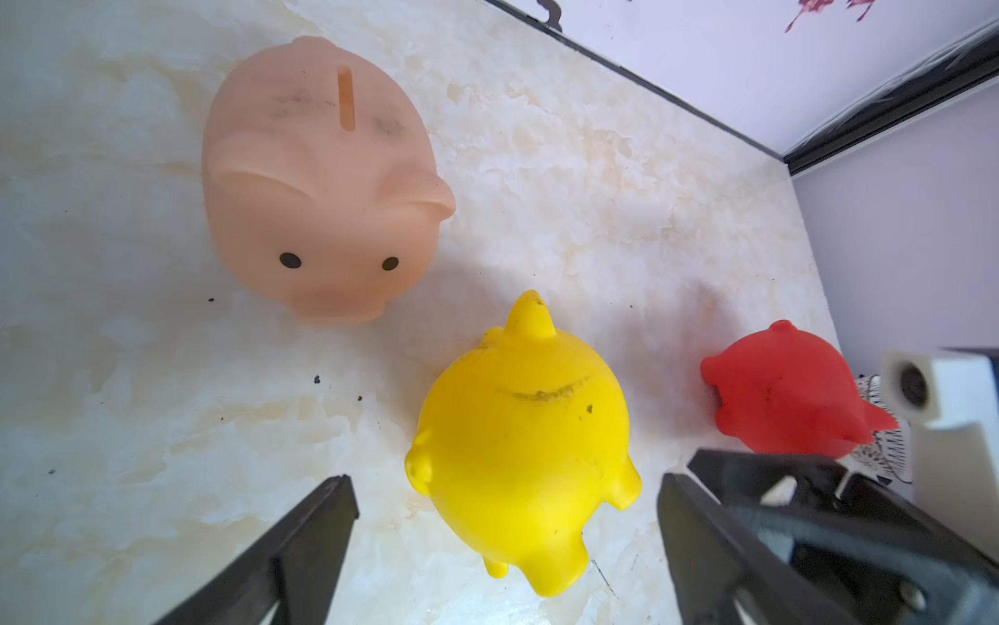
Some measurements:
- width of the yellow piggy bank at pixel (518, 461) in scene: 9.6 cm
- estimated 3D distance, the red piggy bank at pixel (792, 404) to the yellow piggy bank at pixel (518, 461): 27.7 cm
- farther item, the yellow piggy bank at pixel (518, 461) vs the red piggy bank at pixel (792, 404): The red piggy bank
